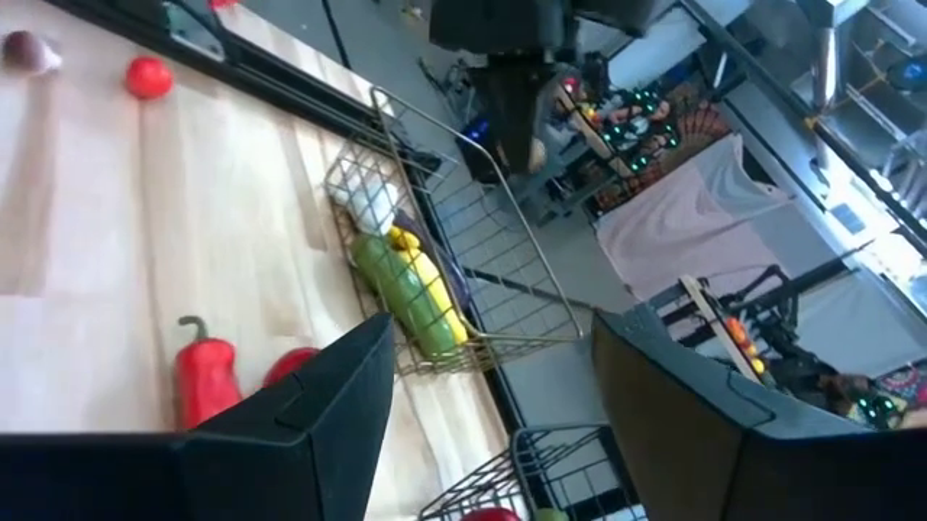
Question: So to get the long red pepper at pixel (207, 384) to the green cucumber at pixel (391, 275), are we moving it closer to the camera or farther from the camera?
(A) farther (B) closer
Answer: (A)

Question: Would the tomato at pixel (149, 78) be close enough for the gripper if its fingertips can move just 53 centimetres?
(A) Yes (B) No
Answer: (A)

Question: Can you say whether the gripper must move left to come in line with the long red pepper, which is not moving?
(A) No (B) Yes
Answer: (B)

Question: If the robot picked up the green cucumber, which horizontal direction would it need to carry it to reach the tomato at pixel (149, 78)?
(A) left (B) right
Answer: (A)

Question: On the screen, to get to the tomato at pixel (149, 78), which vertical direction does the long red pepper need to take?
(A) up (B) down
Answer: (A)

